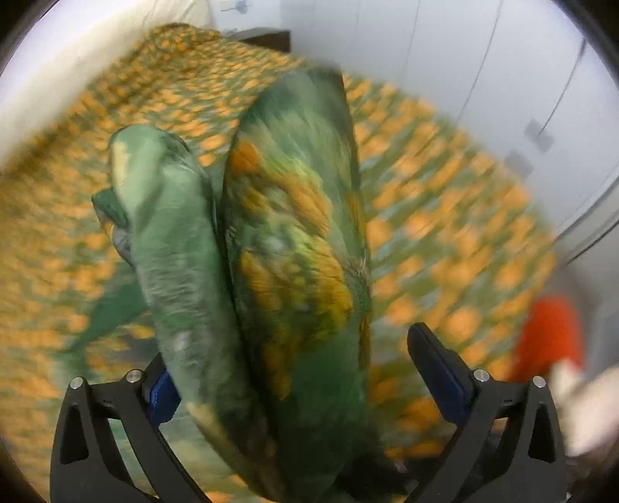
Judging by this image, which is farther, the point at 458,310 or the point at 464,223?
the point at 464,223

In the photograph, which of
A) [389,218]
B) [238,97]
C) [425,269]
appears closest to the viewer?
[425,269]

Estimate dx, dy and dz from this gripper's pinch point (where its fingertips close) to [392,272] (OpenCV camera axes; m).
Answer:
(0.117, -0.011, 0.184)

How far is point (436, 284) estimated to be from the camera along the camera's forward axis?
0.312m

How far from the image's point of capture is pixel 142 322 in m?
0.274

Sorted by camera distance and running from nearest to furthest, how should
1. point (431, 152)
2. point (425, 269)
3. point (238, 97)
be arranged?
point (425, 269)
point (431, 152)
point (238, 97)

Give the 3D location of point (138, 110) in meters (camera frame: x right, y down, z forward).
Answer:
(-0.620, -0.532, 0.584)

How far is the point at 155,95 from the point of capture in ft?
2.019

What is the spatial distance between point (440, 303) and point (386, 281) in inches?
3.60

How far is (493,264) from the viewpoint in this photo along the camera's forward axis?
337 millimetres

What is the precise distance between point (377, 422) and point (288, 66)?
0.968 meters

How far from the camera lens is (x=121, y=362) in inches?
9.34

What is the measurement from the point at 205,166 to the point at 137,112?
0.545 meters

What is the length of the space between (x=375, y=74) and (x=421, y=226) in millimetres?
1357

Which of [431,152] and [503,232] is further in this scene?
[431,152]

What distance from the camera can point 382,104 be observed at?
50.6 centimetres

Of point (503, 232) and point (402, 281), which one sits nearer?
point (402, 281)

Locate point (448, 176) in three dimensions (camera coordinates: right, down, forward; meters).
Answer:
(0.294, -0.166, 0.421)

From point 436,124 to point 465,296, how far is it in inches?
16.97

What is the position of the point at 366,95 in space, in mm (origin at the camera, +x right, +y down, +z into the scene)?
(157, -429, 524)

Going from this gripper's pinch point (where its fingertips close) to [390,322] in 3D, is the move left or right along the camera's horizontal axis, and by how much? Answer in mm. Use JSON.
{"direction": "right", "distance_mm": 102}

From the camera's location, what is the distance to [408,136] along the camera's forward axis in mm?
463

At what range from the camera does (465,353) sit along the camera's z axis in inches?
10.47

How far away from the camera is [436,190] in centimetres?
40.6

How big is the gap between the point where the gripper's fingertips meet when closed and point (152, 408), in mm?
93

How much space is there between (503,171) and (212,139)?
0.724 meters

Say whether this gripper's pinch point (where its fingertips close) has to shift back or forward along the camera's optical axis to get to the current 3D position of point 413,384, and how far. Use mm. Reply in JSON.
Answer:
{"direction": "forward", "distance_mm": 115}
